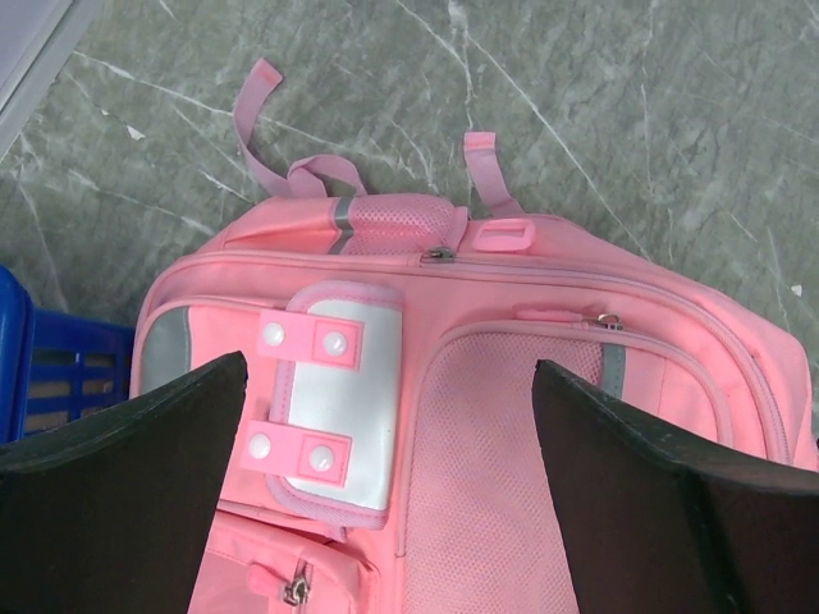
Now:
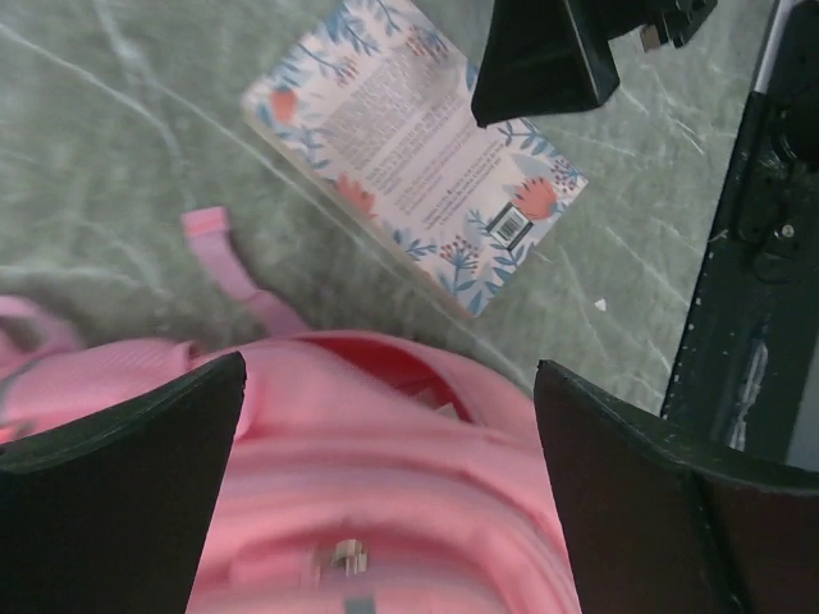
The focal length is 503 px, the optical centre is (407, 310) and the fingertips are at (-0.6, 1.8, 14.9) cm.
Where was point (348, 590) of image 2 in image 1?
[608, 338]
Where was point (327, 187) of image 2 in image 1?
[576, 137]
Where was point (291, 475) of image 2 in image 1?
[566, 271]
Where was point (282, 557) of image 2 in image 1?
[558, 312]
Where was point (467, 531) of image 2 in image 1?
[697, 342]
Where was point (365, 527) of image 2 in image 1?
[620, 312]
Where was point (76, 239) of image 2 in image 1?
[384, 135]
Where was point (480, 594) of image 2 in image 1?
[704, 376]
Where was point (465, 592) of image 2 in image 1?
[693, 367]
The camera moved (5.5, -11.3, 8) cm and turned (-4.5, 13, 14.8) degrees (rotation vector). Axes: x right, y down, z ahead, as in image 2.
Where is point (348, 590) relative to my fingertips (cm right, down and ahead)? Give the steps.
Same point in image 1: (608, 338)
Lens distortion: small
Corrected for the turn = (608, 338) rotated by (4.5, -13, -14.8) degrees = (482, 263)
Disparity in y = 263 - 590 = -327 px
Pixels from centre = 263 - 310 = -47 px
Depth = (focal length * move down - pixels from centre * move ahead) / disparity = (503 * (-11.3) - (-47) * 8) / (-327) = (-5683.9 - (-376)) / (-327) = -5307.9 / (-327) = 16.2 cm
Right of the camera = (x - centre x) * depth / focal length = (348 - 407) * 16.2 / 503 = -1.9 cm
Down from the camera = (y - centre y) * depth / focal length = (590 - 310) * 16.2 / 503 = 9.0 cm
From the fingertips = (right, down, depth) - fingertips = (-1.9, 9.0, 16.2) - (-0.6, 1.8, 14.9) = (-1.3, 7.2, 1.3) cm
Would closing now pinch that exact spot? no
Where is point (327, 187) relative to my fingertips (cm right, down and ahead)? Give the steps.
Same point in image 1: (576, 137)
Lens distortion: small
Corrected for the turn = (576, 137) rotated by (4.5, -13, -14.8) degrees = (407, 76)
Disparity in y = 76 - 187 = -111 px
Pixels from centre = 76 - 310 = -234 px
Depth = (focal length * move down - pixels from centre * move ahead) / disparity = (503 * (-11.3) - (-234) * 8) / (-111) = (-5683.9 - (-1872)) / (-111) = -3811.9 / (-111) = 34.3 cm
Right of the camera = (x - centre x) * depth / focal length = (327 - 407) * 34.3 / 503 = -5.5 cm
Down from the camera = (y - centre y) * depth / focal length = (187 - 310) * 34.3 / 503 = -8.4 cm
From the fingertips = (right, down, depth) - fingertips = (-5.5, -8.4, 34.3) - (-0.6, 1.8, 14.9) = (-4.9, -10.2, 19.4) cm
Would closing now pinch that exact spot? no
